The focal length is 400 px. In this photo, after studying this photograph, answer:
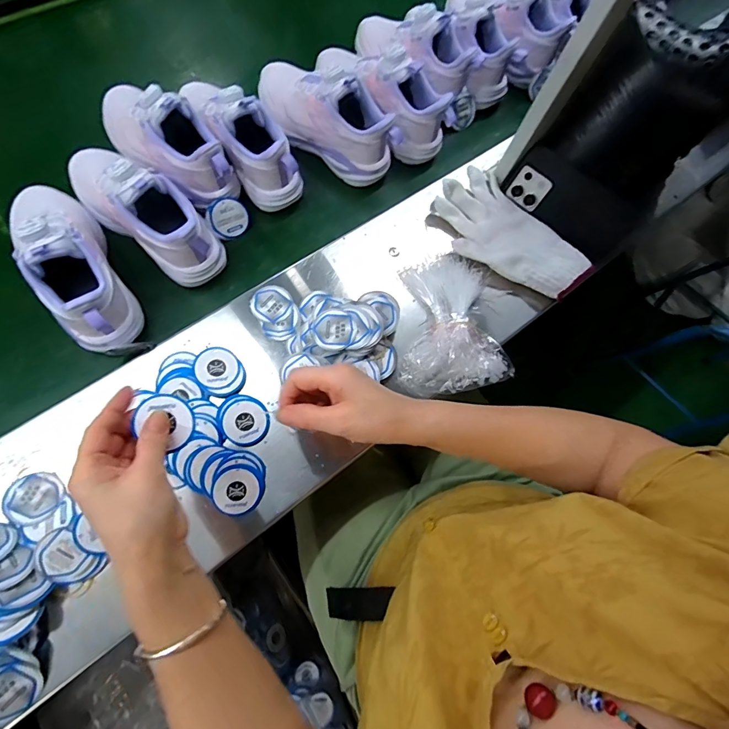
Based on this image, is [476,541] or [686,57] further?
[686,57]

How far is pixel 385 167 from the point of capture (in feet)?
1.84

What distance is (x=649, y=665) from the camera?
0.20 m

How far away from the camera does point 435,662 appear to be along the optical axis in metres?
0.26

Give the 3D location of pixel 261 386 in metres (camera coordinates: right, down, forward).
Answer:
(-0.118, 0.025, 0.455)

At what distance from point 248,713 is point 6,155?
0.74 meters

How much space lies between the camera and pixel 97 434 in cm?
29.6

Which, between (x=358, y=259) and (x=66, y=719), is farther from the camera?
(x=66, y=719)

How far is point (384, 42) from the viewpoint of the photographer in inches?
23.35

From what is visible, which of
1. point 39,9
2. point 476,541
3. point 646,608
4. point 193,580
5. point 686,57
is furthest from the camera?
point 39,9

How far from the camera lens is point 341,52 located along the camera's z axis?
571mm

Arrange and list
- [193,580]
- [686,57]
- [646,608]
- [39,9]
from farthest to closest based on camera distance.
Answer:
[39,9]
[686,57]
[193,580]
[646,608]

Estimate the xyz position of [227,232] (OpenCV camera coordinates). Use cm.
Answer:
(-17.8, -17.1, 51.8)

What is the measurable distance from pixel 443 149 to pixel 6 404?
664mm

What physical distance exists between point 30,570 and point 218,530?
0.581 feet

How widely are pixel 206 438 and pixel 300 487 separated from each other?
11.1 cm

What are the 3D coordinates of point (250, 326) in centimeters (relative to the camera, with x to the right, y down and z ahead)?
(-13.3, -4.4, 46.5)

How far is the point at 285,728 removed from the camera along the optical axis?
1.010ft

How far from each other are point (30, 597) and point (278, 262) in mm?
426

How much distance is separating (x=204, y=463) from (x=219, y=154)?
345 mm

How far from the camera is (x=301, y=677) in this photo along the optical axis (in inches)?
29.17

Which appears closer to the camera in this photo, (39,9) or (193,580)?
(193,580)

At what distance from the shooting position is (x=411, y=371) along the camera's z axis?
0.46m
